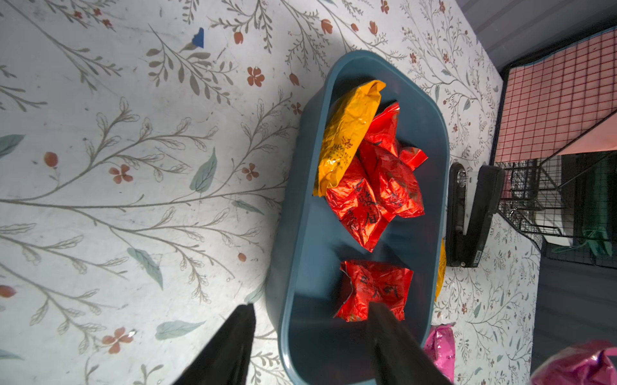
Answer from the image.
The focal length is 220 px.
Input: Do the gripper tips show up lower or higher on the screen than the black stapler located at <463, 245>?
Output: The gripper tips are lower in the picture.
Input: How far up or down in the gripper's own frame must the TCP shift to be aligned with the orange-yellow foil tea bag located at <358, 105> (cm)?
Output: You'd move 6.8cm up.
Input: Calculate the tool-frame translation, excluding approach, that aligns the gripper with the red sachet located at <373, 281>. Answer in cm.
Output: Shift 6.3cm to the right and 7.7cm down.
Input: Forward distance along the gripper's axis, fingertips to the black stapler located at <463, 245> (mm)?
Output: I'd say 199mm.
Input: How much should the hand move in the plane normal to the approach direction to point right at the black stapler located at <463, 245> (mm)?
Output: It's 240mm to the right and 130mm down.
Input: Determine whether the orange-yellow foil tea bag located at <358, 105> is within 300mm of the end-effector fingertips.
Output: yes
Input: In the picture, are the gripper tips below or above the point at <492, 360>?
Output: The gripper tips appear above the point at <492, 360> in the picture.
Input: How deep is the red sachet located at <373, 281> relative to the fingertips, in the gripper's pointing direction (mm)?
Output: I'd say 87mm.
